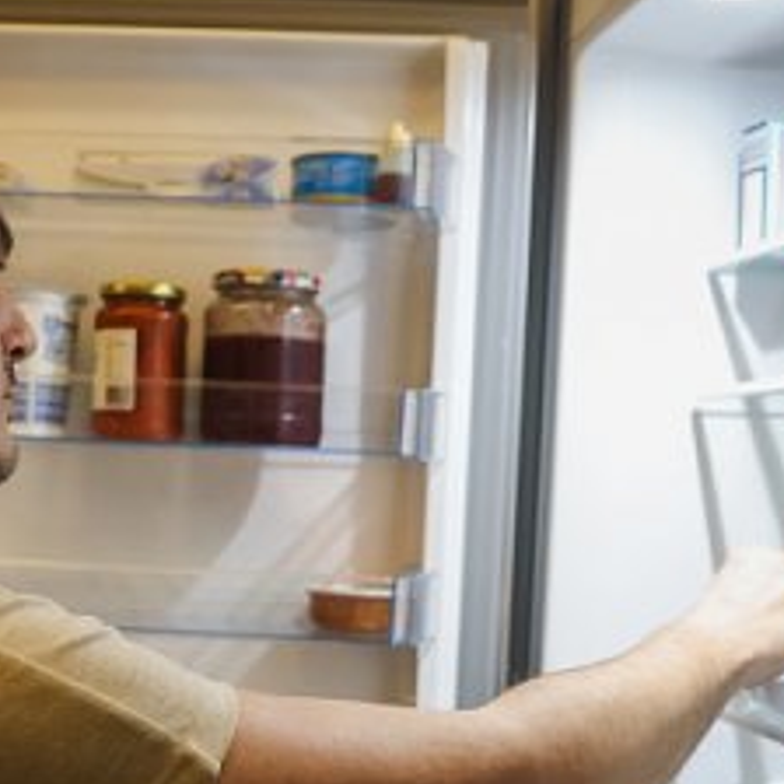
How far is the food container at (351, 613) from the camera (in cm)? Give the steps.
Edges: (308, 610), (394, 610)
True span: about 8.2 cm
Apparent span = 394 - 308 = 86 px
Focal length: about 1620 px
Depth = focal length * true span / apparent span = 1620 * 8.2 / 86 = 154.5 cm
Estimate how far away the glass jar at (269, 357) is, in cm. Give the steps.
Edges: (262, 268), (262, 446)
True span: about 17.0 cm
Apparent span = 446 - 268 = 178 px
Depth = focal length * true span / apparent span = 1620 * 17.0 / 178 = 154.7 cm
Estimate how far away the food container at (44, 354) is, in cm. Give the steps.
Edges: (51, 290), (44, 437)
True span: about 14.2 cm
Apparent span = sqrt((51 - 44)^2 + (437 - 290)^2) = 147 px
Depth = focal length * true span / apparent span = 1620 * 14.2 / 147 = 156.5 cm
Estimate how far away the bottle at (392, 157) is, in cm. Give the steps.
Edges: (400, 121), (388, 204)
True span: about 7.8 cm
Apparent span = sqrt((400 - 388)^2 + (204 - 121)^2) = 84 px
Depth = focal length * true span / apparent span = 1620 * 7.8 / 84 = 150.4 cm
